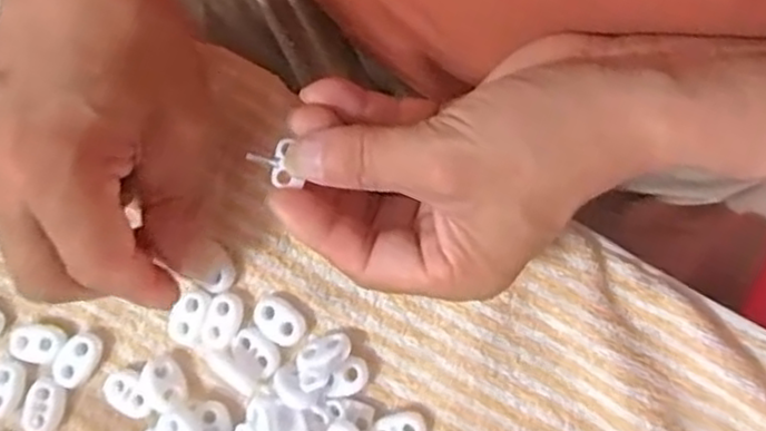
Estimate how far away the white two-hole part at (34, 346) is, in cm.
31.0
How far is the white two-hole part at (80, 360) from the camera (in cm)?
30.9
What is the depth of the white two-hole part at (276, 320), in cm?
30.6
